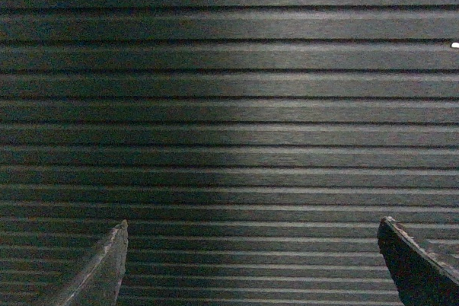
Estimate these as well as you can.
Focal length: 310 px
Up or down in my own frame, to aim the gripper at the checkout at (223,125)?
Down.
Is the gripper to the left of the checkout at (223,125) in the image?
No.
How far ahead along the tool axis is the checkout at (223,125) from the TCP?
About 0.181 m.
